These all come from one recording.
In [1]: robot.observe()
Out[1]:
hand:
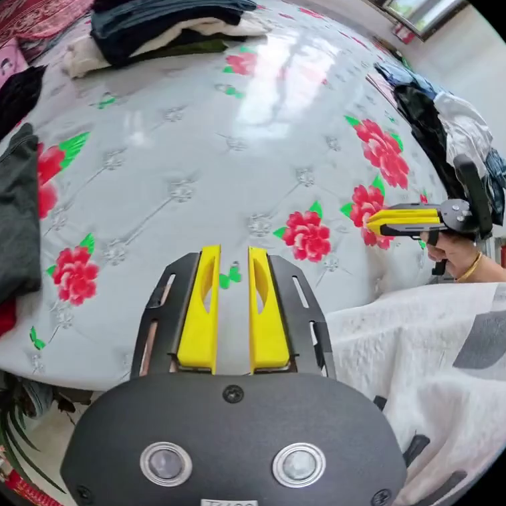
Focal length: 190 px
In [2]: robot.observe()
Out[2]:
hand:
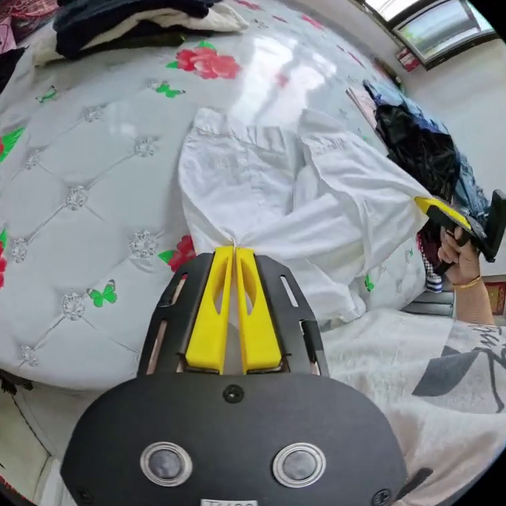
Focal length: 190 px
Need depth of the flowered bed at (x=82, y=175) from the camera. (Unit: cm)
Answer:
about 18.0 cm
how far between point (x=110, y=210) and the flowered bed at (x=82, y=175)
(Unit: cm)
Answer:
about 7.4 cm
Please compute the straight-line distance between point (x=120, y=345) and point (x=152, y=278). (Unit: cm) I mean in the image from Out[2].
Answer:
about 10.0 cm
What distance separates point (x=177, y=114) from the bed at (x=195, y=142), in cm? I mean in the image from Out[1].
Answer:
about 7.4 cm
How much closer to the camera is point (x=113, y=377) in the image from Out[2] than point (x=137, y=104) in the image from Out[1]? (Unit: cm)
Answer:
6.3 cm
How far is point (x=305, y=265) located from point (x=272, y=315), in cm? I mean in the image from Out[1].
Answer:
about 20.9 cm
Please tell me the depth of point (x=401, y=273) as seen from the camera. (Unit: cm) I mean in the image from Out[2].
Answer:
about 47.5 cm
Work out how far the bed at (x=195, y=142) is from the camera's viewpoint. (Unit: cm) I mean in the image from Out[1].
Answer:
about 25.5 cm
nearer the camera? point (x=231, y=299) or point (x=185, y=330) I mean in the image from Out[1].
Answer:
point (x=185, y=330)
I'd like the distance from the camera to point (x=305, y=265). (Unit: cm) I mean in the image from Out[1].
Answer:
about 27.7 cm
